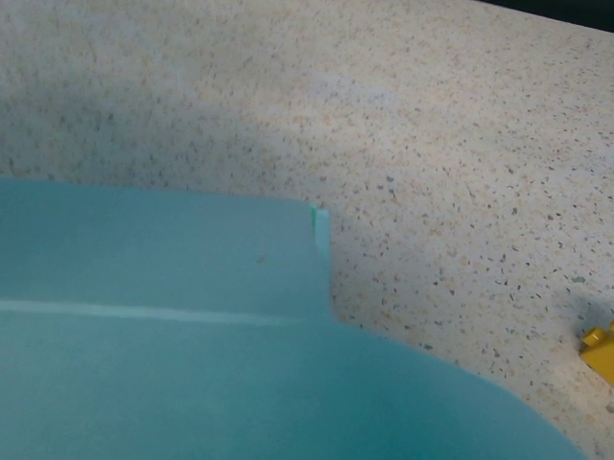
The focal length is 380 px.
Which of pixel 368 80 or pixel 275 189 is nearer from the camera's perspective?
pixel 275 189

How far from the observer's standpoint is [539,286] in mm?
185

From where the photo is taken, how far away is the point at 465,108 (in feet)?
0.847

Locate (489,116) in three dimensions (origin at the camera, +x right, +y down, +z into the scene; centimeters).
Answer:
(12.4, -8.1, 25.6)

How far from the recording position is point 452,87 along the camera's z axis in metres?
0.270

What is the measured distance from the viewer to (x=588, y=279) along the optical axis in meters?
0.189

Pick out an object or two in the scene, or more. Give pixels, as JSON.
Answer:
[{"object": "paper box", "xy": [192, 326]}]

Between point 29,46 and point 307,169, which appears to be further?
point 29,46

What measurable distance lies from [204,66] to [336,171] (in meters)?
0.127

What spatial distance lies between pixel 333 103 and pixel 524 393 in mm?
194

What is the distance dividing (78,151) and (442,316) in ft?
0.690

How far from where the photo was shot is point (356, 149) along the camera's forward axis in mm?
227

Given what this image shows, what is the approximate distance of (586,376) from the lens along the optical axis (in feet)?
0.531

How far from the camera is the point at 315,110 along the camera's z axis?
0.243 m

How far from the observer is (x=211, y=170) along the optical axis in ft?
0.682

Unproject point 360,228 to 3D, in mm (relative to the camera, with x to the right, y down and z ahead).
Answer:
(27, -3, 195)

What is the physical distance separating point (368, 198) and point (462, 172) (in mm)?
64

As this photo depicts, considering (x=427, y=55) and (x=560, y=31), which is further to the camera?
(x=560, y=31)
